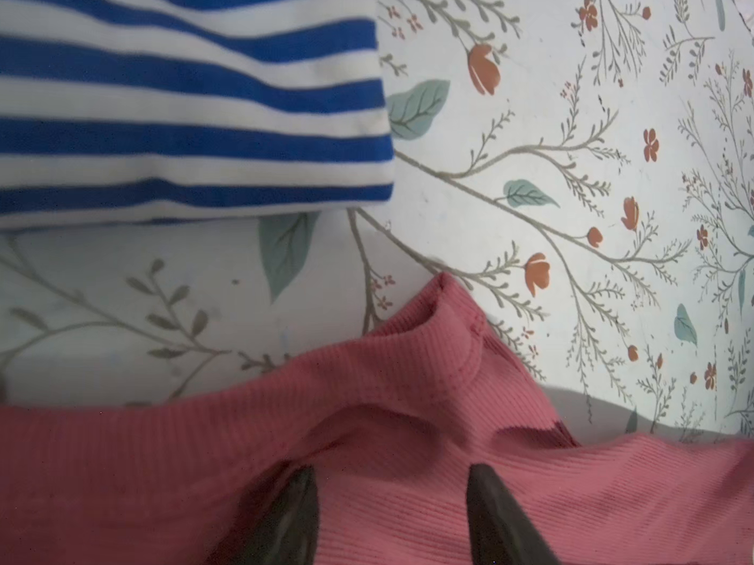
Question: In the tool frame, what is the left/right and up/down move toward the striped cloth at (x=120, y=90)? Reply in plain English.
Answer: Aligning the claw with the striped cloth at (x=120, y=90) in the tool frame takes 1.9 in to the left and 3.4 in up.

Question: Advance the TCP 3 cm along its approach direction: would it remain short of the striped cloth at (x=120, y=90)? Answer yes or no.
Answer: No.

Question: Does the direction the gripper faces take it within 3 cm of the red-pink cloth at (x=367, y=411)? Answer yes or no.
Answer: Yes.

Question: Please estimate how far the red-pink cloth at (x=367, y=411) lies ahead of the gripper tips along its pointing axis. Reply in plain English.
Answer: To be level with the red-pink cloth at (x=367, y=411), the gripper must still advance 0.5 in.

